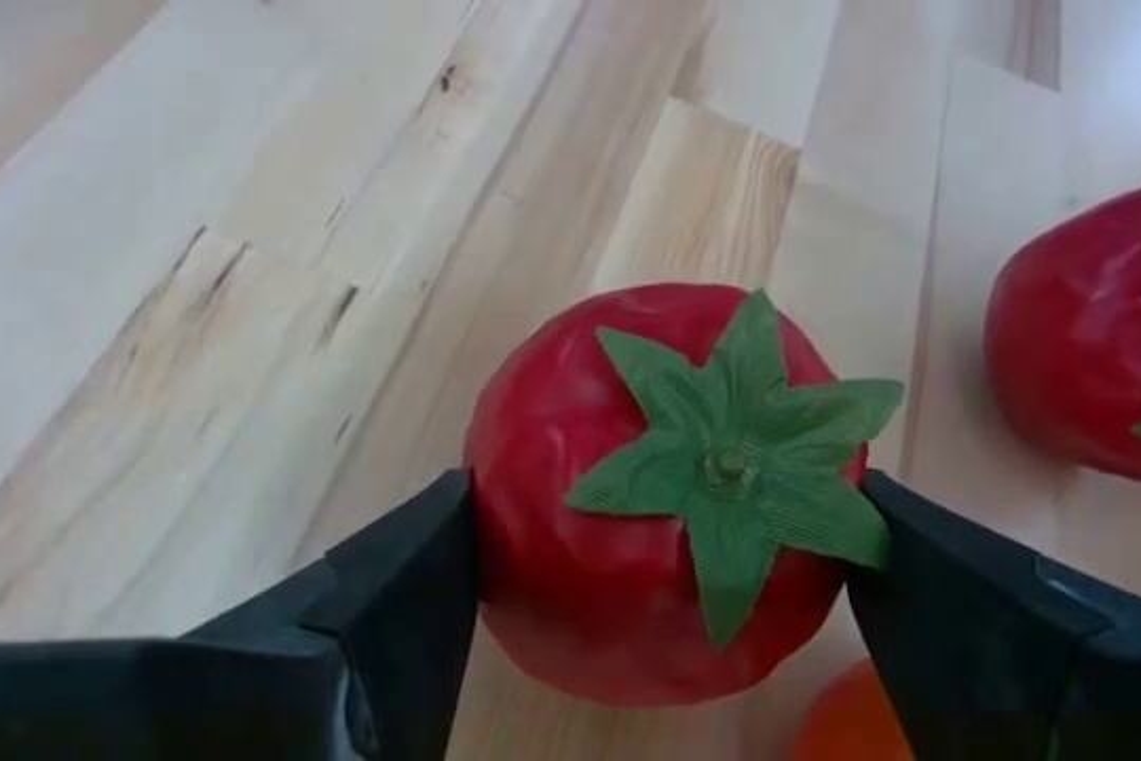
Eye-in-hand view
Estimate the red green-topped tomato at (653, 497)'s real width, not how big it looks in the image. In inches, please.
2.0 in

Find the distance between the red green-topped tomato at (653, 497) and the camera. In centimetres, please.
8.6 cm

